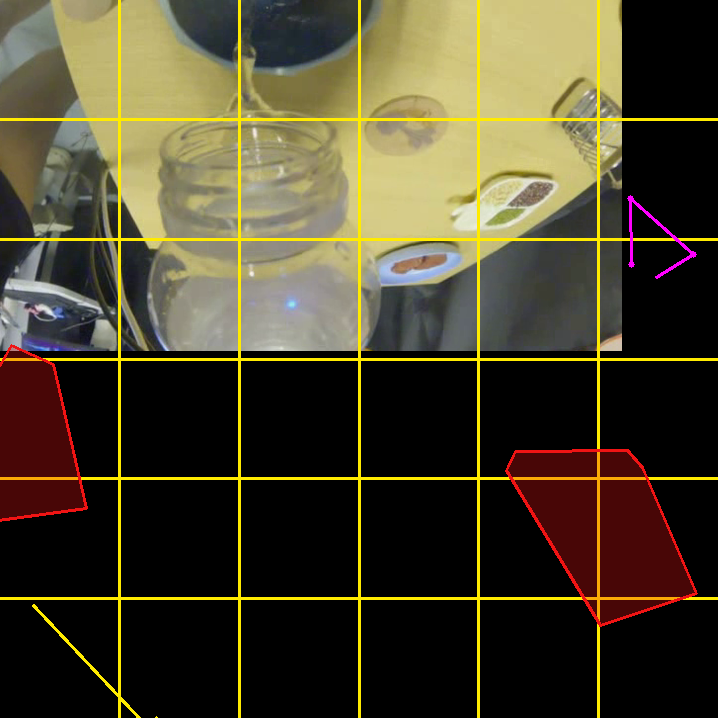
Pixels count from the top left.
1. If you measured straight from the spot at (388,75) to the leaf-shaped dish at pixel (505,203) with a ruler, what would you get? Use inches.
It's about 12.2 in.
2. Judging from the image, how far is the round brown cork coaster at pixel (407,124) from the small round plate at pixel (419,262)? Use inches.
Straight line: 15.8 in.
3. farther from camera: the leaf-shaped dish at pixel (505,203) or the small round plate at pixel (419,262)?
The small round plate is farther.
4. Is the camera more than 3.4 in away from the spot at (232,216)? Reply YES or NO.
NO.
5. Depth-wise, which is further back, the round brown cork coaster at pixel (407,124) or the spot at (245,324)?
I'd go with the round brown cork coaster at pixel (407,124).
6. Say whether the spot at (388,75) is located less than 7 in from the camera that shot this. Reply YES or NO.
NO.
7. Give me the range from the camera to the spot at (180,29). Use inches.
Roughly 4.1 in.
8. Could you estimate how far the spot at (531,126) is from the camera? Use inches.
I'd estimate 12.2 in.
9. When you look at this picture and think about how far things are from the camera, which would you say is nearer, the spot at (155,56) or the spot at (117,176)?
The spot at (155,56) is nearer.
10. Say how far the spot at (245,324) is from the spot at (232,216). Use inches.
1.3 in
